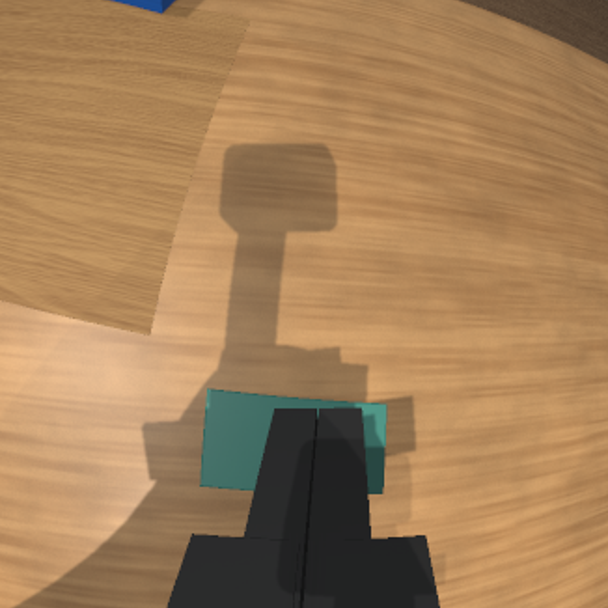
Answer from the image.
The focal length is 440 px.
Along where the gripper points, the separation between its tips and the spot at pixel (x=349, y=120) is 15.8 centimeters.
Relative to the camera, the spot at pixel (x=442, y=191) sits at a depth of 25.6 centimeters.
Along its own axes, the gripper should go toward the block at (x=247, y=433) by 2.5 centimeters left and 0.5 centimeters down.
The along-axis distance from the fingertips to the spot at pixel (x=66, y=122) works out to 10.8 centimeters.
